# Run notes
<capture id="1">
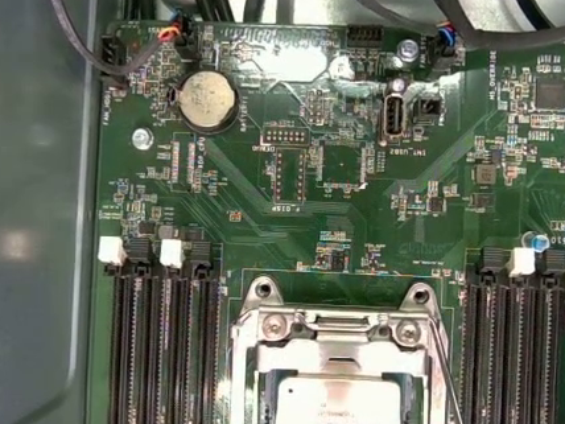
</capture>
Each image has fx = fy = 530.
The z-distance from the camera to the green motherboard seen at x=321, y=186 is 18.8cm.
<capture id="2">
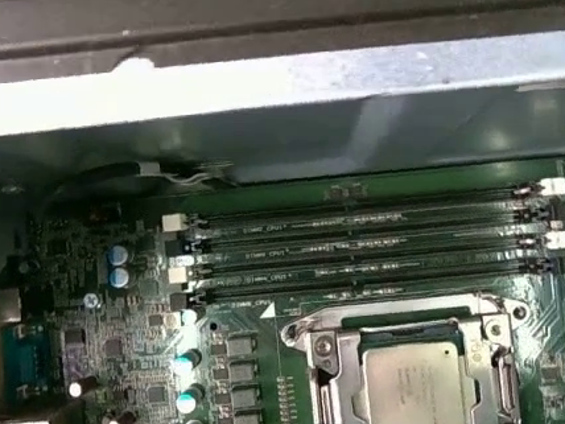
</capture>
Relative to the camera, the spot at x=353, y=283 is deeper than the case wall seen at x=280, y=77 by 14.3cm.
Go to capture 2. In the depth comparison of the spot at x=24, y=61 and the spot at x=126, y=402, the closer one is the spot at x=24, y=61.
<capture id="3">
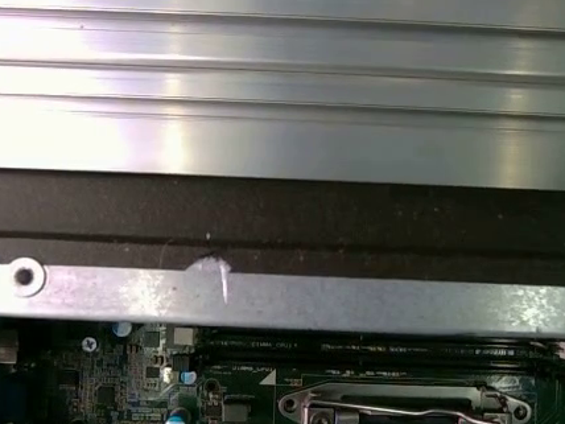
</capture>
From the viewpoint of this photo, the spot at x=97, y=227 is 6.5cm away.
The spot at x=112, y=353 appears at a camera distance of 21.3cm.
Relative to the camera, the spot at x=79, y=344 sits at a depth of 21.4cm.
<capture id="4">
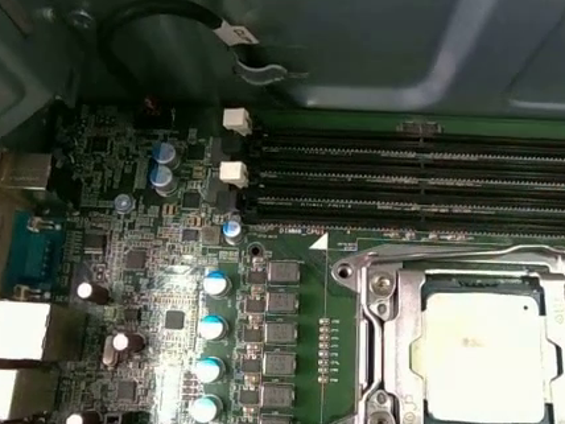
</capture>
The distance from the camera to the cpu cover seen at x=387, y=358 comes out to 17.1cm.
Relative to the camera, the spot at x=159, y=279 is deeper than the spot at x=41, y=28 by 4.2cm.
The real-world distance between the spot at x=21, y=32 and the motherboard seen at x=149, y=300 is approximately 9.3cm.
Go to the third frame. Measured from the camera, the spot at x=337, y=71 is 24.6cm away.
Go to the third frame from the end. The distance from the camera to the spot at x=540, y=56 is 6.8cm.
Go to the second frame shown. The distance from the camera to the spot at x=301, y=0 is 6.9cm.
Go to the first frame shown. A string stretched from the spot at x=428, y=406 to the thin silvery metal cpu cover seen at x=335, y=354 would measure 3.8cm.
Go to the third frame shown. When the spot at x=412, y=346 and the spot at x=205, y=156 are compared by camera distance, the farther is the spot at x=205, y=156.
